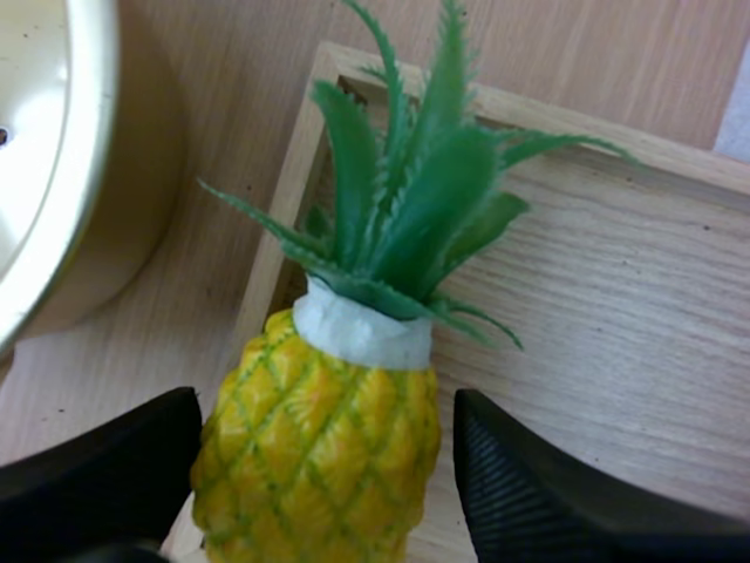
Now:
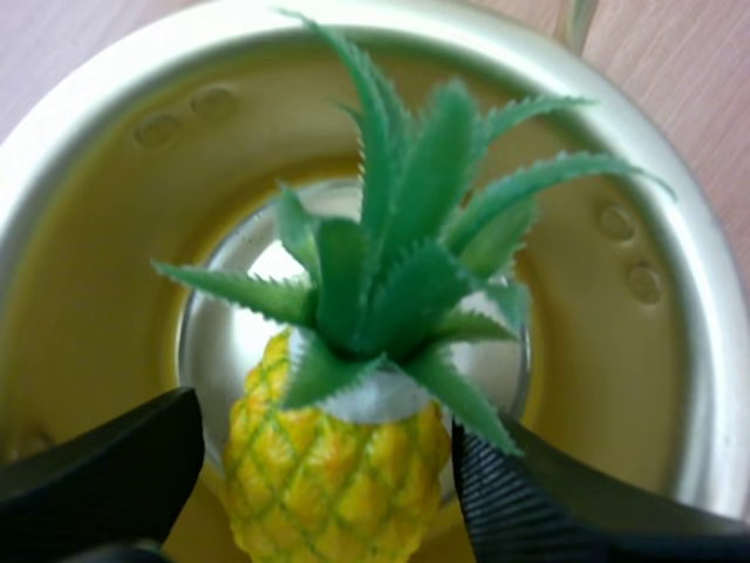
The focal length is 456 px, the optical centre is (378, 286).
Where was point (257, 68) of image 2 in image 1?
out of view
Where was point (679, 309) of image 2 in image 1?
out of view
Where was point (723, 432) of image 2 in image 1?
out of view
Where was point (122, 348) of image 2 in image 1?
out of view
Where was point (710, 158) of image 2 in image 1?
out of view
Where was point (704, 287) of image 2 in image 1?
out of view
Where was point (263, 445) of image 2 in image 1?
moved
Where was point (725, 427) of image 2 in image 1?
out of view
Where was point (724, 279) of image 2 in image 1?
out of view
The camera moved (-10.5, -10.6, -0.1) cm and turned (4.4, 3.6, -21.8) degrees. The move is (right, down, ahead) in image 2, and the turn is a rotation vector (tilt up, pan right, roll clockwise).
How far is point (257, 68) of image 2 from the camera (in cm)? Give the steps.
Match in image 1: out of view, so can't triangulate
Depth ~ 10.1 cm
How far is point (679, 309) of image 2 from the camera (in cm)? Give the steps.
Match in image 1: out of view, so can't triangulate
Depth ~ 9.2 cm
